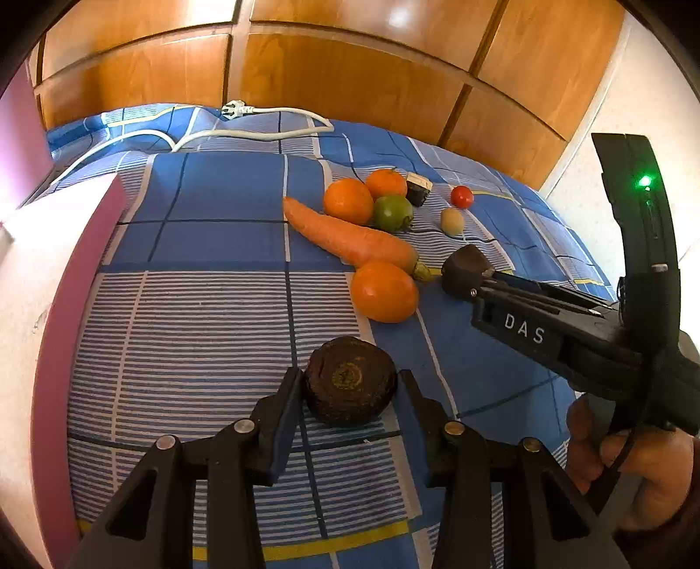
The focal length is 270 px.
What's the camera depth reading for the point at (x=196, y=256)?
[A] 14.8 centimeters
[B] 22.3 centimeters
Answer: A
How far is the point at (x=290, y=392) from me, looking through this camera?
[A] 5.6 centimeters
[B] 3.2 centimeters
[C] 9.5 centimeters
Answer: C
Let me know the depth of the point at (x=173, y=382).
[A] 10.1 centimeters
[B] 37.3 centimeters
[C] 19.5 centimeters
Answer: A
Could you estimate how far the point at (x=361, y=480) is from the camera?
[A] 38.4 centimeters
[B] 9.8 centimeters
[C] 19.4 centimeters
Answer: B
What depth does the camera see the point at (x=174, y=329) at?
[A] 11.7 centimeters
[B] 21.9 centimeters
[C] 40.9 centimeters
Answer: A
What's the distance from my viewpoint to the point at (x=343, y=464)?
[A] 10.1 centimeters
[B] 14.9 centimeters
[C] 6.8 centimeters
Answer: A
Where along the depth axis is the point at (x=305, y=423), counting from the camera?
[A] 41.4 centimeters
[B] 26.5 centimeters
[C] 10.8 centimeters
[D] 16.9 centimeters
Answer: C
